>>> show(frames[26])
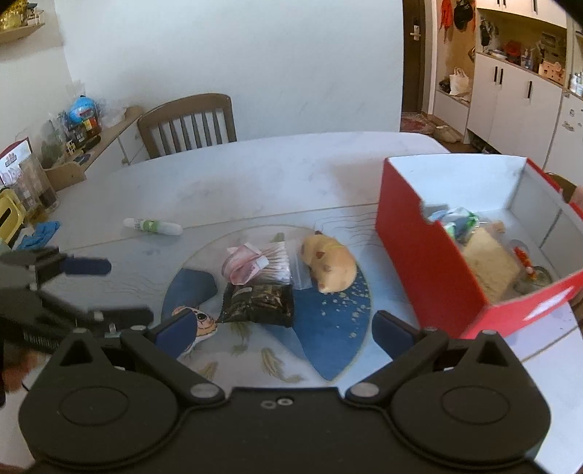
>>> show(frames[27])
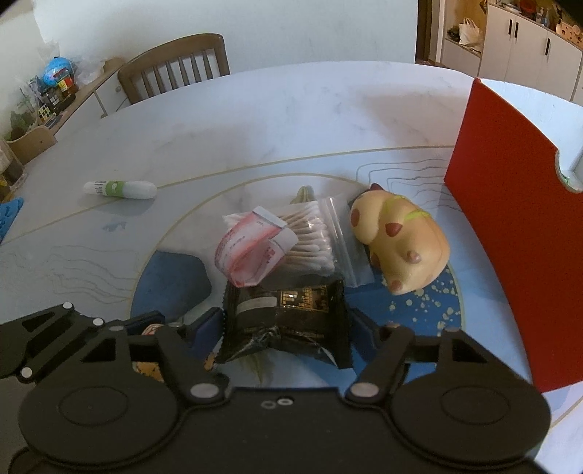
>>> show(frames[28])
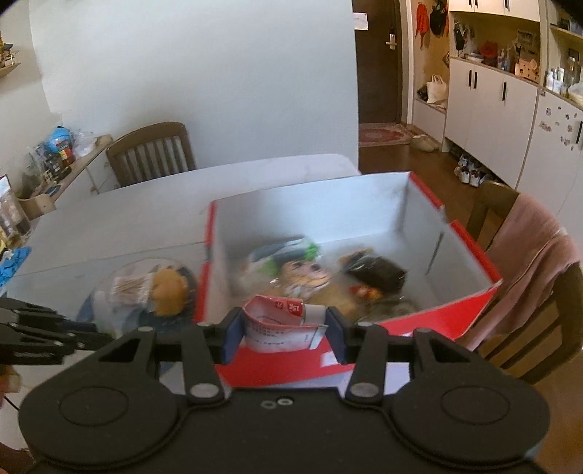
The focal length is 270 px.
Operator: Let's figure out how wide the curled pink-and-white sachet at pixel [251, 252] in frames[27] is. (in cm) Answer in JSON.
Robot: {"estimate_cm": 4.4}
